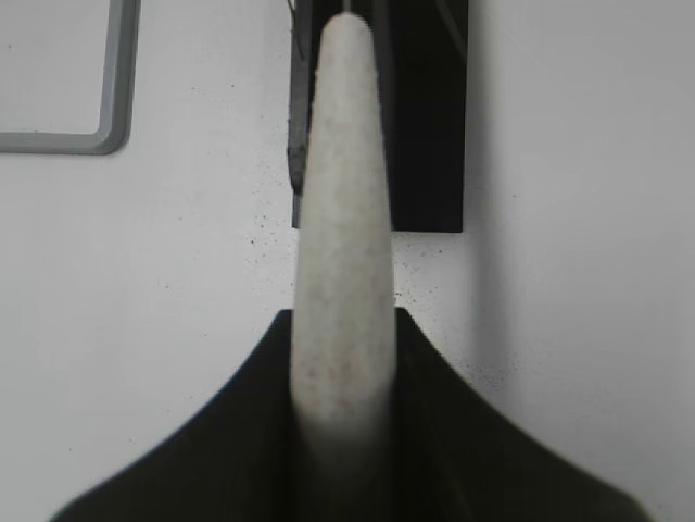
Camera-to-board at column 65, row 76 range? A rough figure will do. 0.27 metres
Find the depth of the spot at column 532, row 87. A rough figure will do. 0.24 metres
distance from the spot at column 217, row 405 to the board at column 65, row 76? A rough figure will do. 0.25 metres
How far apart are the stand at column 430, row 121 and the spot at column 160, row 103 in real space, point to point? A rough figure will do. 0.13 metres
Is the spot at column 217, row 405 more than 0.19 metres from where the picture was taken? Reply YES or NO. NO
